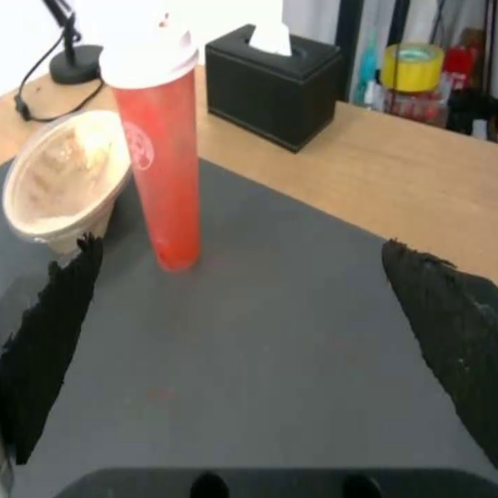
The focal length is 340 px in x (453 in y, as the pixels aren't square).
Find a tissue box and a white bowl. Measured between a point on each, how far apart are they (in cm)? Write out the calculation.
Tissue box: at (277, 95), depth ≈ 52.1 cm
White bowl: at (67, 177), depth ≈ 47.6 cm
Gap in the image plane ≈ 32.3 cm
Depth gap = 52.1 − 47.6 = 4.5 cm
Distance = √(gap in the image plane² + depth gap²) = √(32.3² + 4.5²) = 32.6 cm
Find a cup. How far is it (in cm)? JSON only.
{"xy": [148, 66], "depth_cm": 27.0}
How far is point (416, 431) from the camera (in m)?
0.273
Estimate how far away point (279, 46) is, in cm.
55.0
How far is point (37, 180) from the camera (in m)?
0.431
